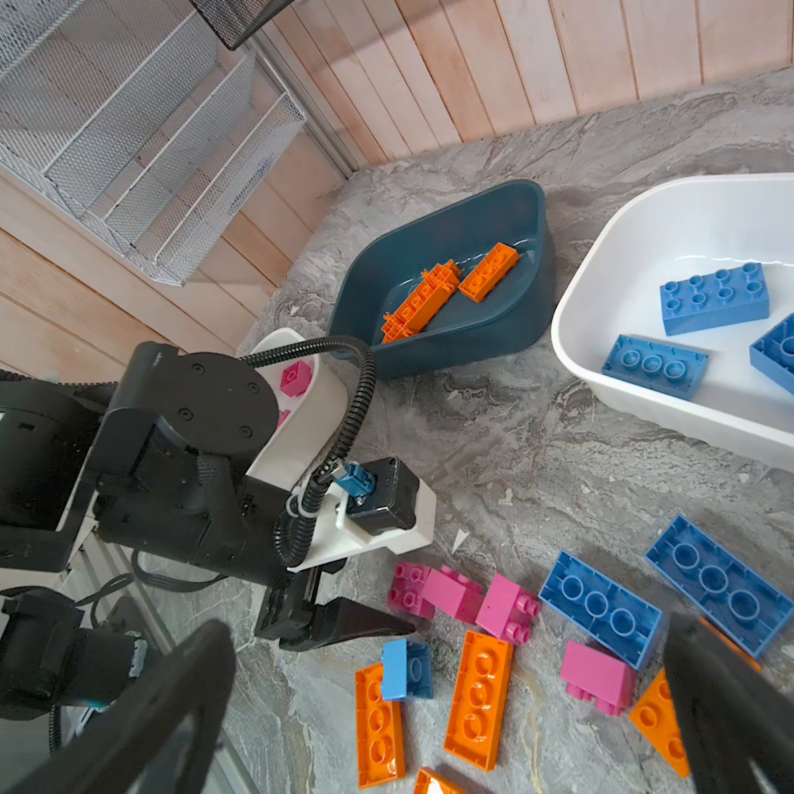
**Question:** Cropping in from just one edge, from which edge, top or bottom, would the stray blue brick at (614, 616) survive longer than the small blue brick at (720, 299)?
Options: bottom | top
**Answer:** top

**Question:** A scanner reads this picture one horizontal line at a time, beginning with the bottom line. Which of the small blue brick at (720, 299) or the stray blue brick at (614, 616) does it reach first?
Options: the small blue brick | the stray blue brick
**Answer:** the stray blue brick

